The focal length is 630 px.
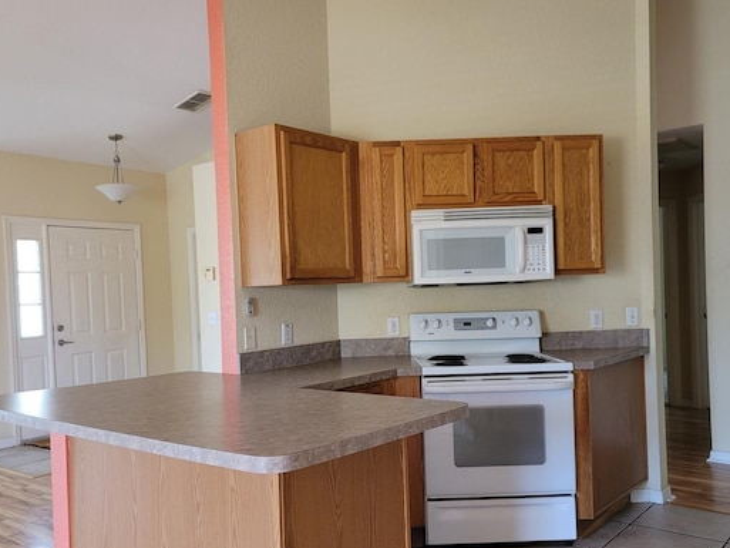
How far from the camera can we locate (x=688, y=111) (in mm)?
4145

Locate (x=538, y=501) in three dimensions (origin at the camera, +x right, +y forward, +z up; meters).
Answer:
(0.79, 2.83, -1.04)

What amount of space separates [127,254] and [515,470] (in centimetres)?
481

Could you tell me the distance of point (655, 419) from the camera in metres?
3.40

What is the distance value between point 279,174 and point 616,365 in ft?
6.26

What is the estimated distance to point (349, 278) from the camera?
3.20 metres

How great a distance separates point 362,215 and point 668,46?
2.49m

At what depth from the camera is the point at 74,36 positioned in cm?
403

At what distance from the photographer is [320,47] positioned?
353 centimetres

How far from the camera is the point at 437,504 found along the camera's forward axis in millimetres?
2822

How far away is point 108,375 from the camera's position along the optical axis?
616 cm

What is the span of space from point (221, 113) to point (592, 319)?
7.38 feet

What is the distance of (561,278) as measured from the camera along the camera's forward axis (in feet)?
11.6

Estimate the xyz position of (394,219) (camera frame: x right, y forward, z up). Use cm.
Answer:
(15, 326, 28)

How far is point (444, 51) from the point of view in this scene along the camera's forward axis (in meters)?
3.59

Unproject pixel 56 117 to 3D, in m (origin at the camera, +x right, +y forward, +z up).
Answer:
(-2.43, 5.08, 1.23)

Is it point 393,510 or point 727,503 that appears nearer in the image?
point 393,510

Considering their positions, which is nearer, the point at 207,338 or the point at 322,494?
the point at 322,494

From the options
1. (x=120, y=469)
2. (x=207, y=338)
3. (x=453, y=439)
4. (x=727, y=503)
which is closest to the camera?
(x=120, y=469)

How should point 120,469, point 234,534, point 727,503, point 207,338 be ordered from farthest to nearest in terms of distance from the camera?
point 207,338, point 727,503, point 120,469, point 234,534

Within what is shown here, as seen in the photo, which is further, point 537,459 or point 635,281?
point 635,281

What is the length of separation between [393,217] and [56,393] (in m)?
1.74

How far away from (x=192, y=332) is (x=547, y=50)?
14.8 feet
